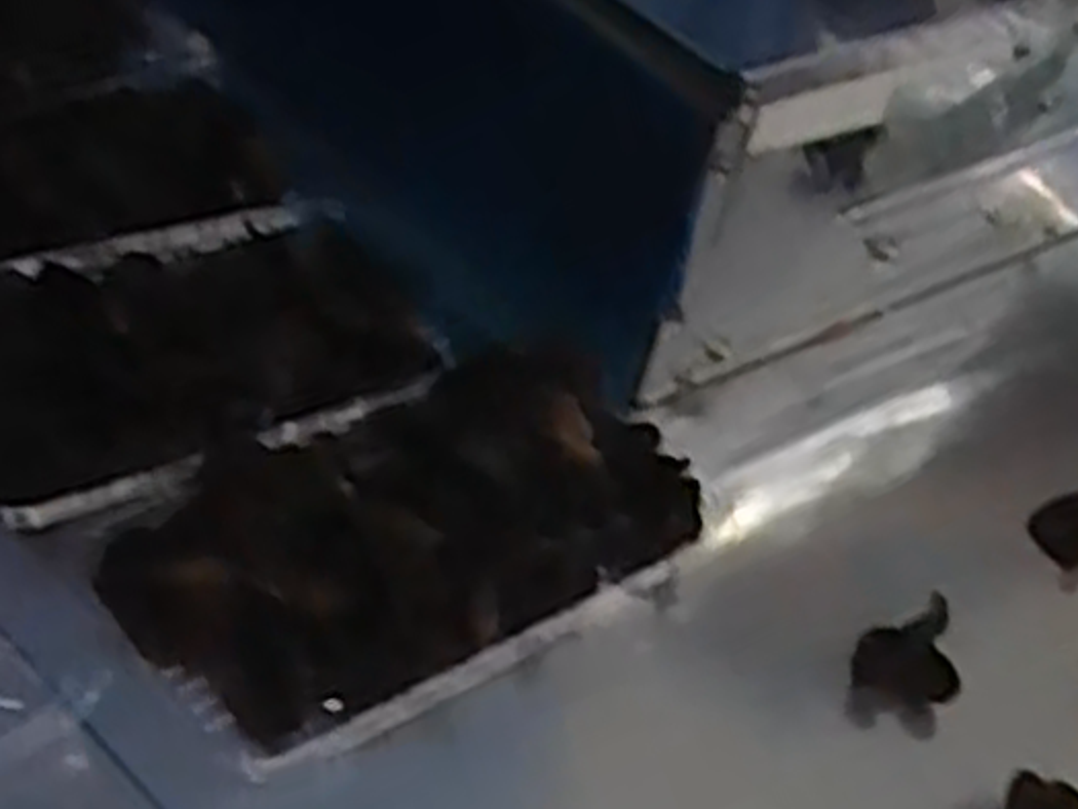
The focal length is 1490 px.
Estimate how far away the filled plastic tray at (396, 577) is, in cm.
54.5
